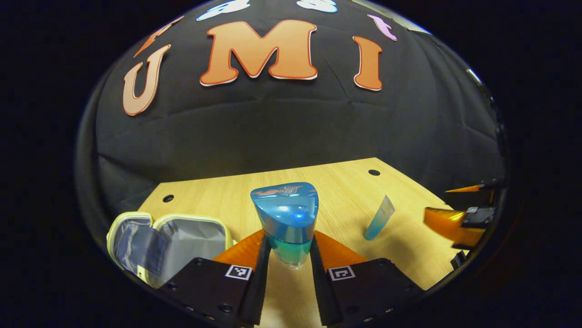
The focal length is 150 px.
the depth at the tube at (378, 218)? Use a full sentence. The camera's distance to the tube at (378, 218) comes out to 24.7 centimetres.
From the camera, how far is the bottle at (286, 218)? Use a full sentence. Along the camera's viewing axis, the bottle at (286, 218) is 8.3 centimetres out.
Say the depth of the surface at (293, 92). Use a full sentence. In camera coordinates, the surface at (293, 92) has a depth of 43.2 centimetres.
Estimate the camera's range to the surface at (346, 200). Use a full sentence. The surface at (346, 200) appears at a camera distance of 43.0 centimetres.
